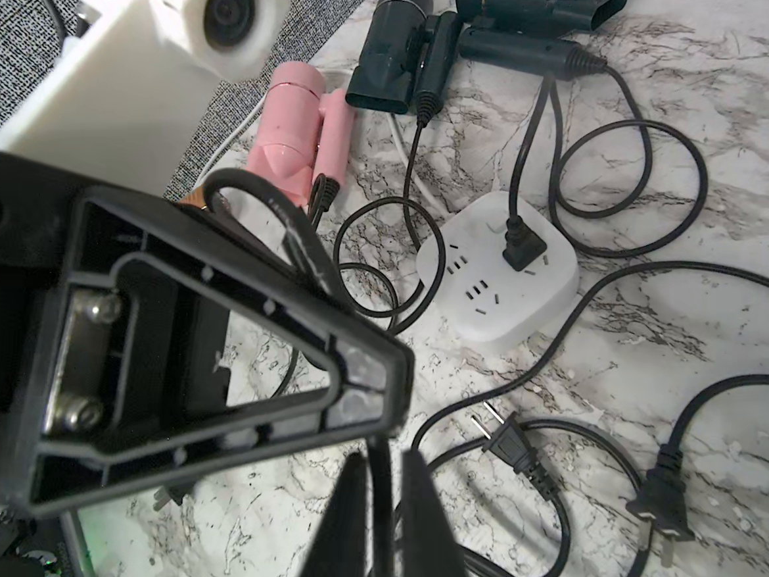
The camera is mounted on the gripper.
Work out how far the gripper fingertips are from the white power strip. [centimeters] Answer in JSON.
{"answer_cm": 23}
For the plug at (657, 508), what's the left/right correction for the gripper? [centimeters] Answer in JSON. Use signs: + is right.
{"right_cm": 14}
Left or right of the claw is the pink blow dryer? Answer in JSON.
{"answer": "left"}
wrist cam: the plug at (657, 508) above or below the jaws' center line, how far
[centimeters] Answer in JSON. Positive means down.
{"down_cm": 13}
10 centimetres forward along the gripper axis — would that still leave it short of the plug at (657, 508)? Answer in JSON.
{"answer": false}
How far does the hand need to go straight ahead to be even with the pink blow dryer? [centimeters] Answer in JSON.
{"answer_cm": 38}
